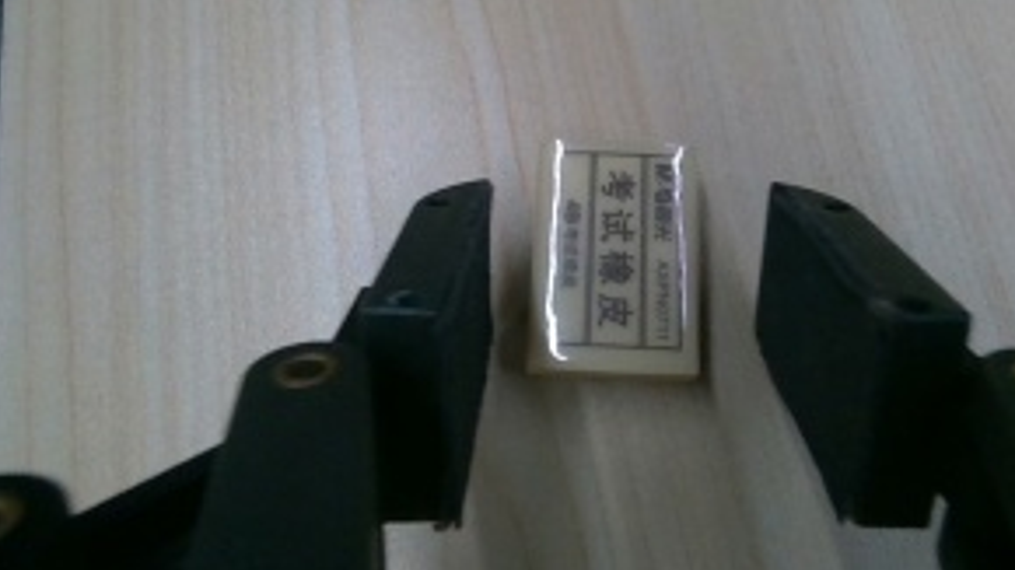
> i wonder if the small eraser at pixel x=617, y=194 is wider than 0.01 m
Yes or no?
yes
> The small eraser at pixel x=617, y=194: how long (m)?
0.032 m
